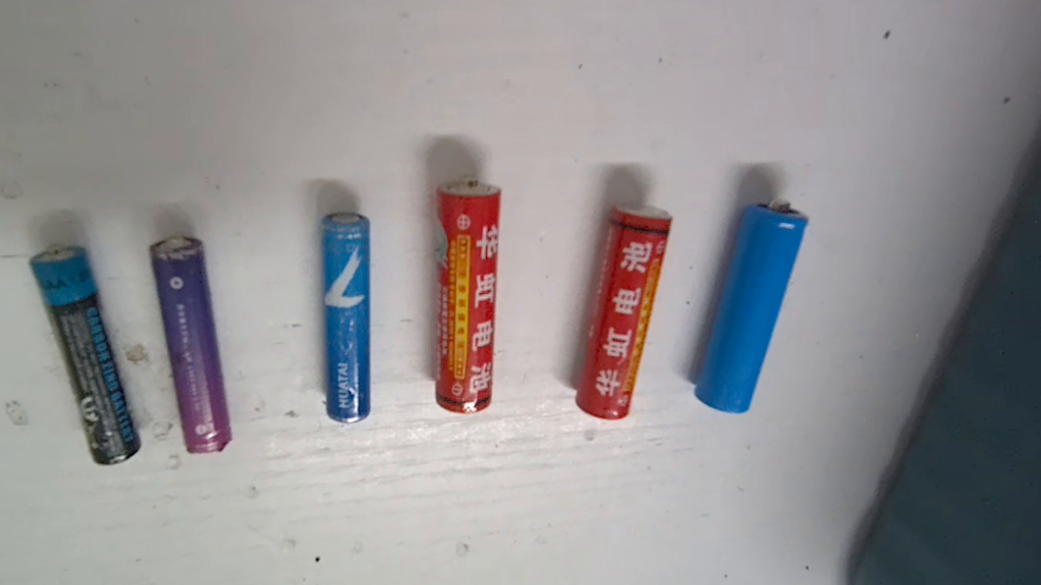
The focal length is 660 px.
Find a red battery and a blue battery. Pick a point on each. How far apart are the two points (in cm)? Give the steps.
Red battery: pixel (638, 224), depth ≈ 14.4 cm
Blue battery: pixel (768, 240), depth ≈ 15.3 cm
Offset in the image plane ≈ 3.3 cm
Depth offset = 15.3 − 14.4 = 0.9 cm
Total distance = √(offset in the image plane² + depth offset²) = √(3.3² + 0.9²) = 3.4 cm
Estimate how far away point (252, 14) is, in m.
0.12
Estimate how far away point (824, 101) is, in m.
0.16
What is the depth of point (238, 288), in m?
0.14
